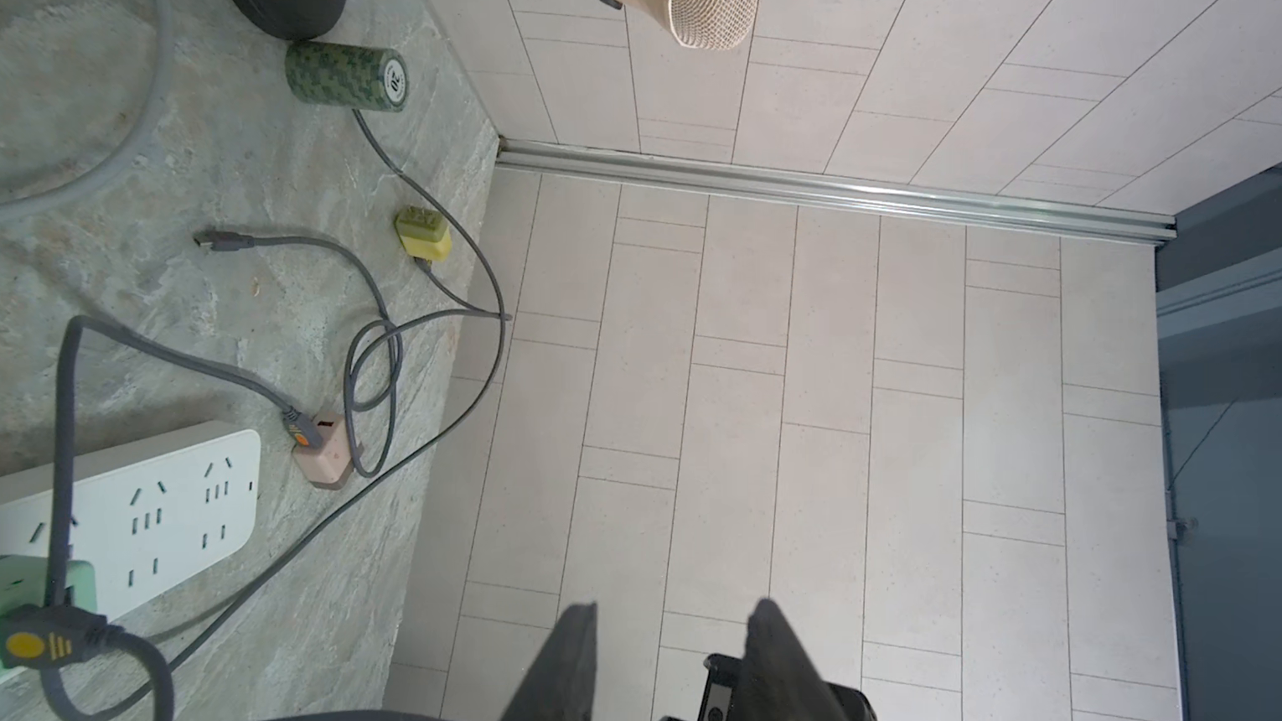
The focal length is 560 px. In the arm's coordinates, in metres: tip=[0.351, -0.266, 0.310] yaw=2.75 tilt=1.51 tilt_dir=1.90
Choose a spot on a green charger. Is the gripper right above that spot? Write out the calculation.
Green charger: at (10, 584)
Going straight down, the gripper lands: left of the image
Offset right in the image: about -0.035 m, ignoring height (the point only appears right of the landing spot because of the viewpoint)
Offset up in the image: about -0.104 m
Image right, in the arm's axes = (cos(yaw), sin(yaw)) = (cos(2.75), sin(2.75)) = (-0.924, 0.382)
Image up, in the arm's axes = (-sin(yaw), cos(yaw)) = (-0.382, -0.924)
Move = offset right * image right + offset up * image up = -0.035 * (-0.924, 0.382) + (-0.104) * (-0.382, -0.924) = (0.072, 0.083) m
Goal = tip + move = (0.351, -0.266) + (0.072, 0.083) = (0.423, -0.183) m
Length of the move = sqrt(0.072^2 + 0.083^2) = 0.110 m
Lined up (within 0.02 m)? 0.110 >= 0.02, so no
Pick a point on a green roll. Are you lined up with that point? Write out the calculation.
Green roll: at (334, 75)
Going straight down, the gripper lands: left of the image
Offset right in the image: about 0.234 m
Offset up in the image: about -0.217 m
Image right, in the arm's axes = (cos(yaw), sin(yaw)) = (cos(2.75), sin(2.75)) = (-0.924, 0.382)
Image up, in the arm's axes = (-sin(yaw), cos(yaw)) = (-0.382, -0.924)
Move = offset right * image right + offset up * image up = 0.234 * (-0.924, 0.382) + (-0.217) * (-0.382, -0.924) = (-0.133, 0.290) m
Goal = tip + move = (0.351, -0.266) + (-0.133, 0.290) = (0.218, 0.024) m
Length of the move = sqrt((-0.133)^2 + 0.290^2) = 0.319 m
Lined up (within 0.02 m)? 0.319 >= 0.02, so no
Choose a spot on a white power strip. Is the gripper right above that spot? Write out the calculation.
White power strip: at (167, 494)
Going straight down, the gripper lands: left of the image
Offset right in the image: about -0.015 m, ignoring height (the point only appears right of the landing spot because of the viewpoint)
Offset up in the image: about -0.197 m
Image right, in the arm's axes = (cos(yaw), sin(yaw)) = (cos(2.75), sin(2.75)) = (-0.924, 0.382)
Image up, in the arm's axes = (-sin(yaw), cos(yaw)) = (-0.382, -0.924)
Move = offset right * image right + offset up * image up = -0.015 * (-0.924, 0.382) + (-0.197) * (-0.382, -0.924) = (0.089, 0.176) m
Goal = tip + move = (0.351, -0.266) + (0.089, 0.176) = (0.440, -0.090) m
Length of the move = sqrt(0.089^2 + 0.176^2) = 0.197 m
Lined up (within 0.02 m)? 0.197 >= 0.02, so no
